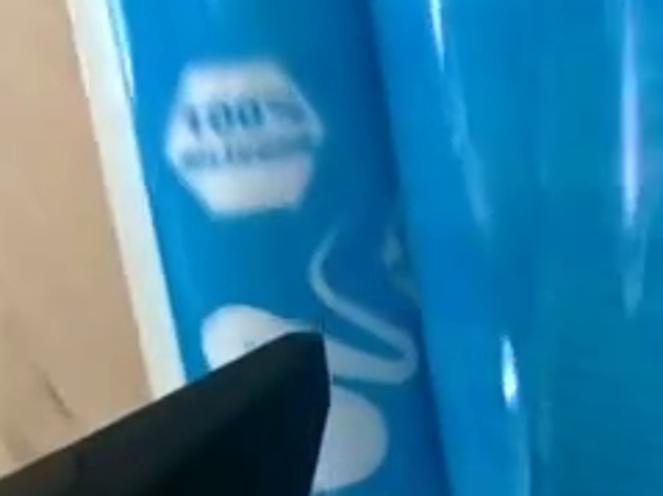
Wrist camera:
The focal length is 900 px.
proximity winner pixel (12,164) vs pixel (420,405) ... pixel (420,405)
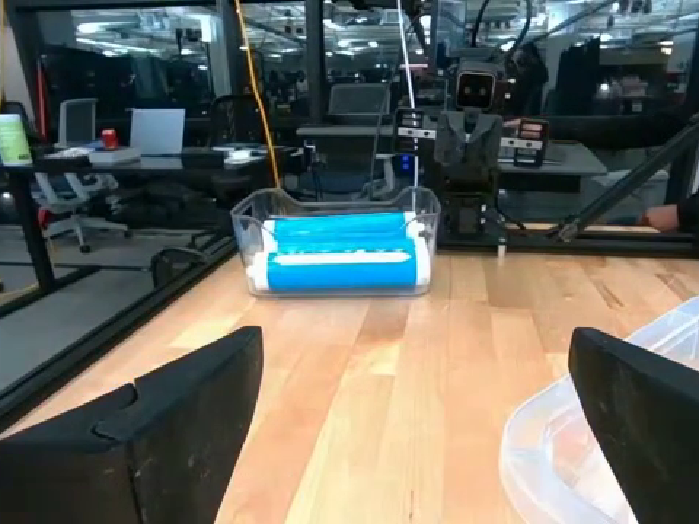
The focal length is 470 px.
proximity winner pixel (140,304) vs pixel (487,338) ... pixel (487,338)
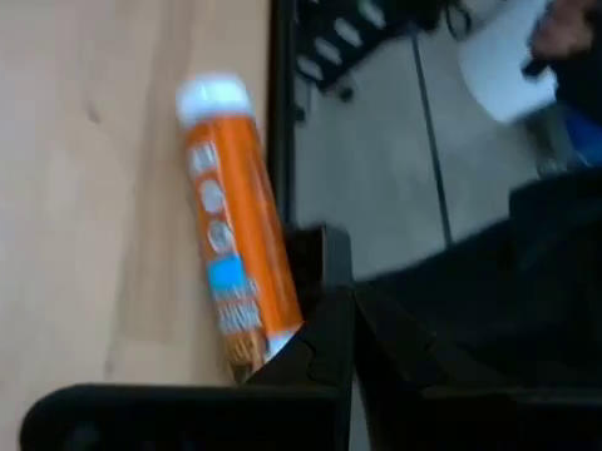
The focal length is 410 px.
proximity winner pixel (34,30) vs pixel (478,85) ... pixel (34,30)
